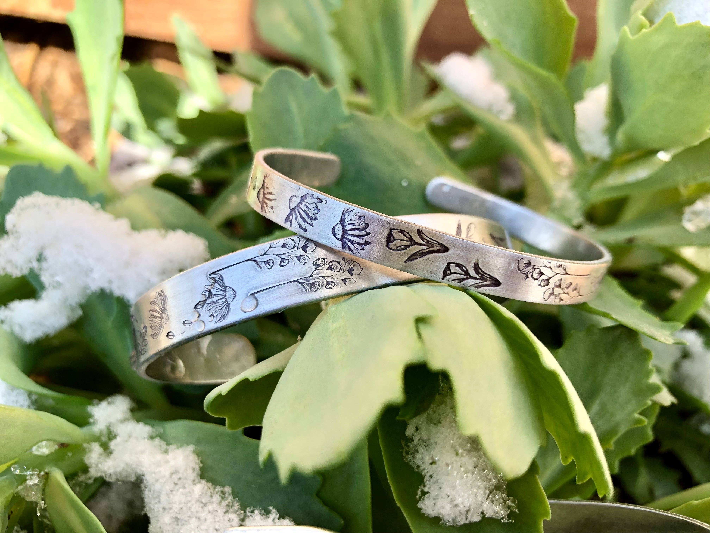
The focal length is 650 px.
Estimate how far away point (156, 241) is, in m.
0.124
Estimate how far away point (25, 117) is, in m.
0.137
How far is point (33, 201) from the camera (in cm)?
12.1
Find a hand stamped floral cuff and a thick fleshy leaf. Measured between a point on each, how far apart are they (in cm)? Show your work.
Hand stamped floral cuff: at (273, 289), depth ≈ 10.8 cm
Thick fleshy leaf: at (554, 397), depth ≈ 9.2 cm
Gap across the image ≈ 4.4 cm
Depth gap = 10.8 − 9.2 = 1.6 cm
Total distance = √(gap across the image² + depth gap²) = √(4.4² + 1.6²) = 4.7 cm
